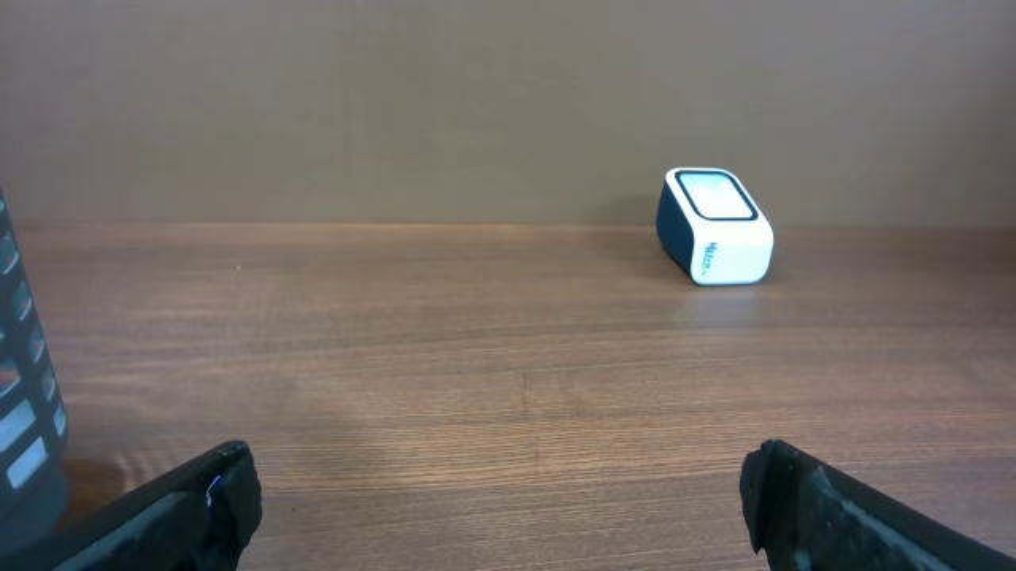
Would you mind estimating how wide the scanner at (716, 226) is? Reply in plain English. Answer: The scanner at (716, 226) is roughly 4.7 inches across.
